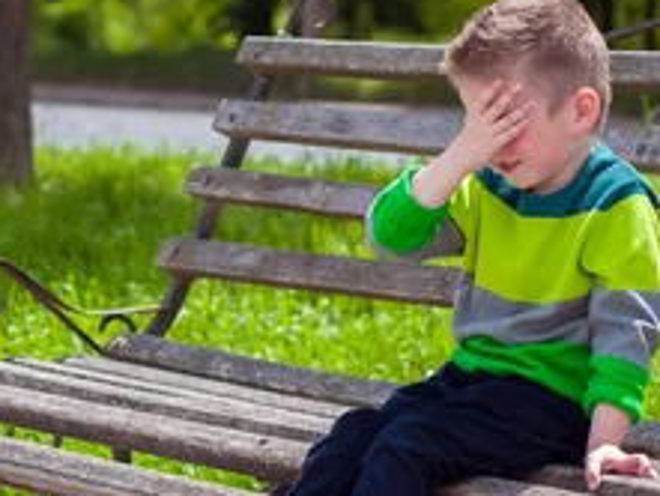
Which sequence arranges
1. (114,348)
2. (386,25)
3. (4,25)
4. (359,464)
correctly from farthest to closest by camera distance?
(386,25)
(4,25)
(114,348)
(359,464)

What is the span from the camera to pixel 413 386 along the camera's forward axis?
13.5ft

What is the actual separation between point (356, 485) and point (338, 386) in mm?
1192

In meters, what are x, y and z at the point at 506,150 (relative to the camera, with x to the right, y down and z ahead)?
(0.25, -0.14, 3.91)

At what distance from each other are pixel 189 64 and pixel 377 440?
25.8m

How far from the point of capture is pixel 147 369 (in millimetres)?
5322

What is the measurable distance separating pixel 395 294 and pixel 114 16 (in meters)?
42.1

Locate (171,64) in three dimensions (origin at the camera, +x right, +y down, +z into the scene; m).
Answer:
(-1.75, -2.03, 29.82)

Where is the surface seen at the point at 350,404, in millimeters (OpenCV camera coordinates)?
(37, 282, 4853)

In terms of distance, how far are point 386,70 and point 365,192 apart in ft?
0.78

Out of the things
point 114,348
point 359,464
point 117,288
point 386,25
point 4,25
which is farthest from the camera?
point 386,25

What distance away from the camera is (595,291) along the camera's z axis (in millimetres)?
3952

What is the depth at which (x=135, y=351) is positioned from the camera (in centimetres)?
546

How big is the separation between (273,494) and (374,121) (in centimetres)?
133

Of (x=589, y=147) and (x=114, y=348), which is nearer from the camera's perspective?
(x=589, y=147)

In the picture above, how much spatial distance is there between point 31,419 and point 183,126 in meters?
18.4

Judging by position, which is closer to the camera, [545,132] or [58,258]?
[545,132]

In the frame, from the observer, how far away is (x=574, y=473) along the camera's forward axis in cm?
395

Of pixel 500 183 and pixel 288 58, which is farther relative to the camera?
pixel 288 58

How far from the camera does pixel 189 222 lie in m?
9.12

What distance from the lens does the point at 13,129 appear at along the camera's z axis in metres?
10.2

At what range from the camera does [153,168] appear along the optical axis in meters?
10.9

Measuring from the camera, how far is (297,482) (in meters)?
3.96
